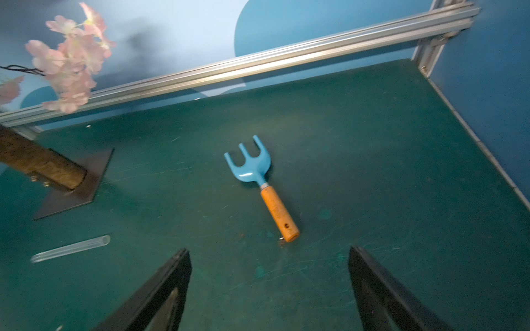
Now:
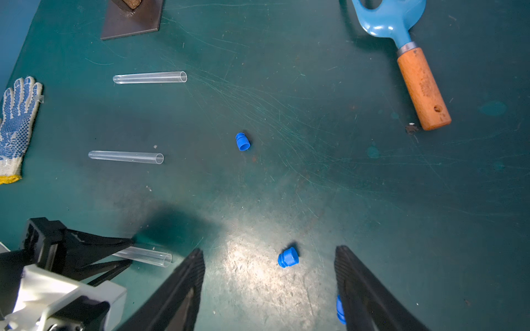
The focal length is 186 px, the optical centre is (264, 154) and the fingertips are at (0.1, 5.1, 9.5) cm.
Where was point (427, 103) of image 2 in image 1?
[279, 223]
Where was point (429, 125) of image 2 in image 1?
[287, 238]
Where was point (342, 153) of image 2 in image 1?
[237, 279]
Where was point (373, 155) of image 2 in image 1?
[260, 274]
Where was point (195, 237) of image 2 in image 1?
out of view
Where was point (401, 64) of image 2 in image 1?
[262, 197]
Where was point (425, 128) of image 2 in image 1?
[287, 241]
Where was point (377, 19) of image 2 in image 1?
[244, 172]
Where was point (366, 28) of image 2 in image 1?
[239, 177]
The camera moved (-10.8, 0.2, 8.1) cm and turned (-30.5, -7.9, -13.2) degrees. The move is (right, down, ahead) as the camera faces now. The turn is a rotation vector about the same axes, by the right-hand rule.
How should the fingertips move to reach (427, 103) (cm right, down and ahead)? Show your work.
In image 1: (279, 223)
Lens distortion: small
Without the rotation = (279, 223) rotated by (30.5, 7.9, 13.2) degrees = (300, 126)
Disparity in x = 300 - 427 = -127 px
Pixels from centre = 300 - 264 = 36 px
Depth = (focal length * move right - pixels from centre * move ahead) / disparity = (186 * (-10.8) - 36 * 8.1) / (-127) = (-2008.8 - 291.6) / (-127) = -2300.4 / (-127) = 18.1 cm
Right of the camera ~ 15.8 cm
Down from the camera ~ -4.7 cm
From the fingertips = (right, down, depth) - fingertips = (15.8, -4.7, 18.1) - (0.1, 5.1, 9.5) = (15.7, -9.8, 8.6) cm
Would the fingertips close on that exact spot? no
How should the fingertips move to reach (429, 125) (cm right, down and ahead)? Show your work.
In image 1: (287, 238)
Lens distortion: small
Without the rotation = (287, 238) rotated by (30.5, 7.9, 13.2) degrees = (303, 141)
Disparity in x = 303 - 429 = -126 px
Pixels from centre = 303 - 264 = 39 px
Depth = (focal length * move right - pixels from centre * move ahead) / disparity = (186 * (-10.8) - 39 * 8.1) / (-126) = (-2008.8 - 315.9) / (-126) = -2324.7 / (-126) = 18.4 cm
Right of the camera ~ 16.4 cm
Down from the camera ~ -2.7 cm
From the fingertips = (right, down, depth) - fingertips = (16.4, -2.7, 18.4) - (0.1, 5.1, 9.5) = (16.3, -7.8, 8.9) cm
Would the fingertips close on that exact spot? no
